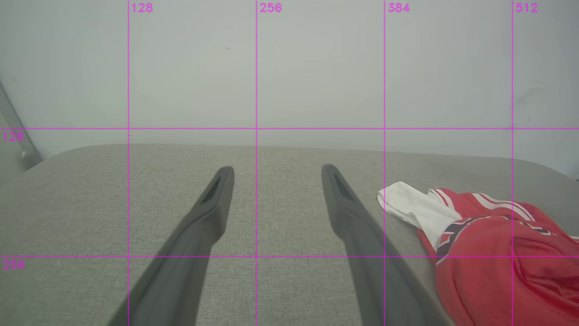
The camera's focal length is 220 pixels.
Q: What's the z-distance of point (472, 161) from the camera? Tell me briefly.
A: Approximately 463 millimetres.
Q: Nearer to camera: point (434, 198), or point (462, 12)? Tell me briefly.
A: Point (434, 198) is closest.
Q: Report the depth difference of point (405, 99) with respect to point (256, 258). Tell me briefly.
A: Point (405, 99) is farther by 368 millimetres.
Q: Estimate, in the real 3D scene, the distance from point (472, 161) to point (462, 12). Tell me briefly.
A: They're about 351 millimetres apart.
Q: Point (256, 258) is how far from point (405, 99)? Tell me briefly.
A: roughly 566 millimetres
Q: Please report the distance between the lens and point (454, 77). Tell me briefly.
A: The depth is 572 millimetres.
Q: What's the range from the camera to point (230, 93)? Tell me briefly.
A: Estimated at 545 millimetres.
